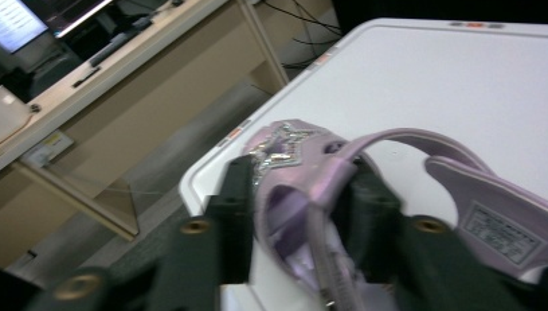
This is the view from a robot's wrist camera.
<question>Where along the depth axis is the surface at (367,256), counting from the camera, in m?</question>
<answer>That's 0.08 m.</answer>
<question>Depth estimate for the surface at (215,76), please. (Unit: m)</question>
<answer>Close to 1.45 m.</answer>
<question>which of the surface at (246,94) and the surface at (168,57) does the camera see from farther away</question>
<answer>The surface at (246,94), it's more distant.</answer>
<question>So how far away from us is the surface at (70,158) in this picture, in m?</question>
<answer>1.22 m.</answer>
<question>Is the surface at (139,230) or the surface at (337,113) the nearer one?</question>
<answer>The surface at (337,113), by the look of it.</answer>
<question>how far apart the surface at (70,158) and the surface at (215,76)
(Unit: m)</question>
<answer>The distance is about 0.74 m.</answer>
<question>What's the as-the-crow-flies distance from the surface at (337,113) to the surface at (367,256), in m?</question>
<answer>roughly 0.15 m</answer>
